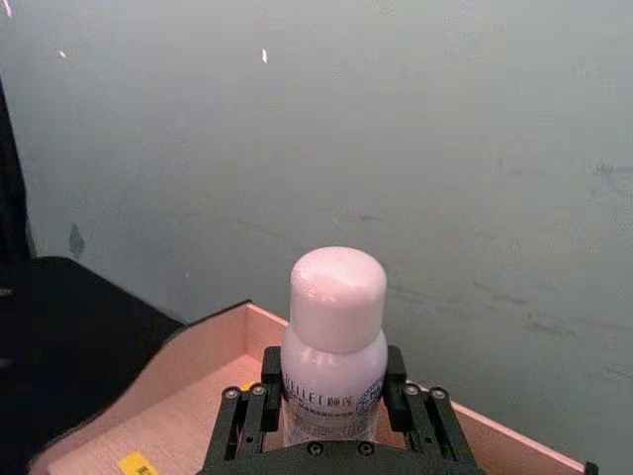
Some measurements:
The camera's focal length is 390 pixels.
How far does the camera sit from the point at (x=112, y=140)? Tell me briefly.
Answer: Around 58.9 cm.
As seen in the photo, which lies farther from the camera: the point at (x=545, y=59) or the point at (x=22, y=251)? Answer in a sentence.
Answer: It's the point at (x=22, y=251).
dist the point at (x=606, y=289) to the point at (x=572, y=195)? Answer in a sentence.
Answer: It's about 6.9 cm.
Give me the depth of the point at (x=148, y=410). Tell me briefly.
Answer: Roughly 29.9 cm from the viewpoint.
